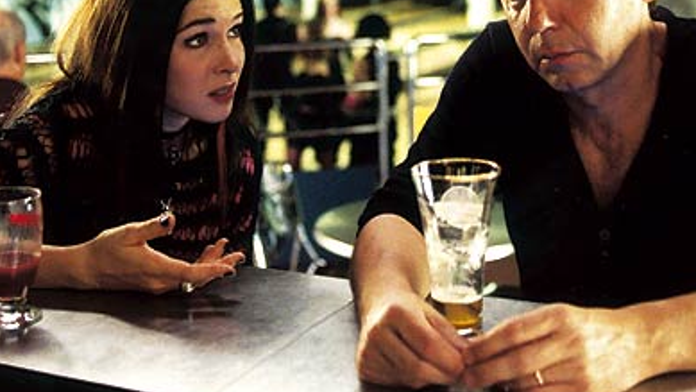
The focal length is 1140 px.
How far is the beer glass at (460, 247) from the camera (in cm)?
138.3
